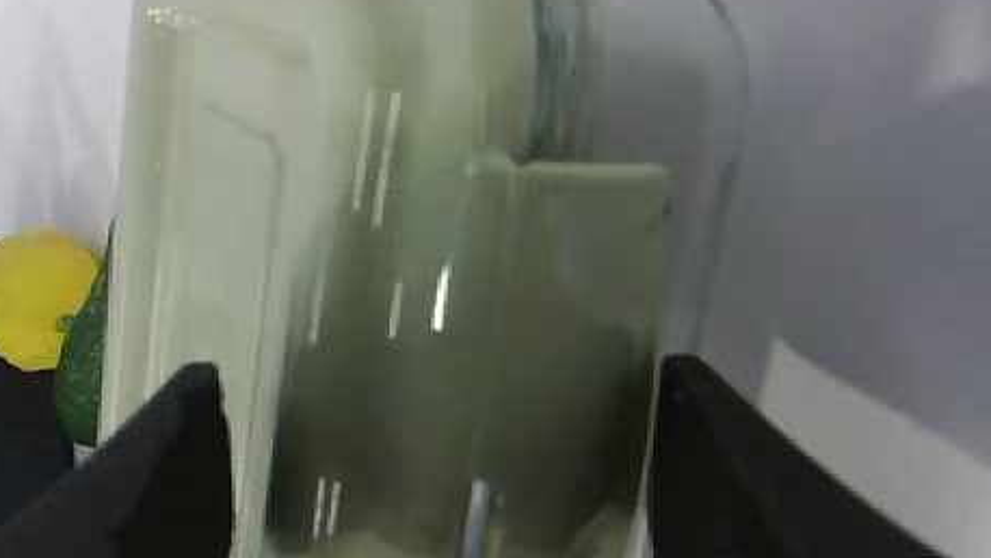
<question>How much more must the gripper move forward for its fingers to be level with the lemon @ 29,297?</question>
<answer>23.3 cm</answer>
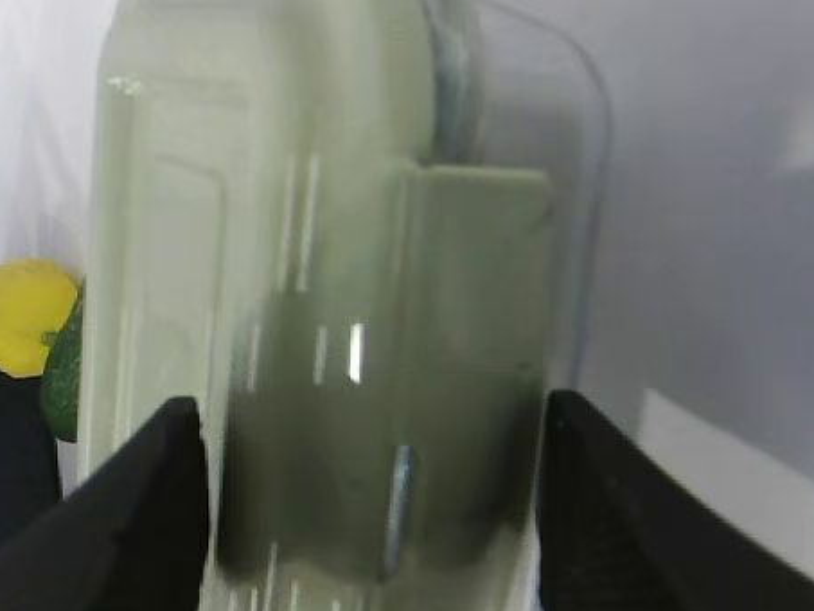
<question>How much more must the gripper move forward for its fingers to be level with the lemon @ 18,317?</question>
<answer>22.6 cm</answer>
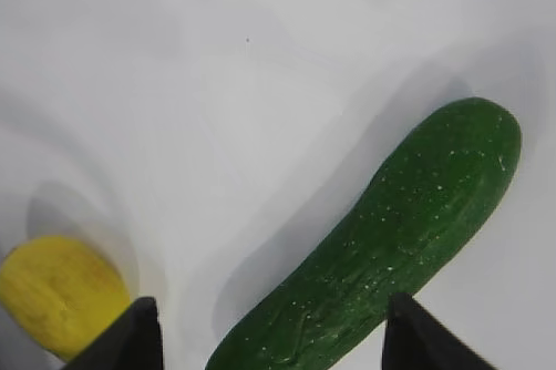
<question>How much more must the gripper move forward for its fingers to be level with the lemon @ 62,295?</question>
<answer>12.7 cm</answer>
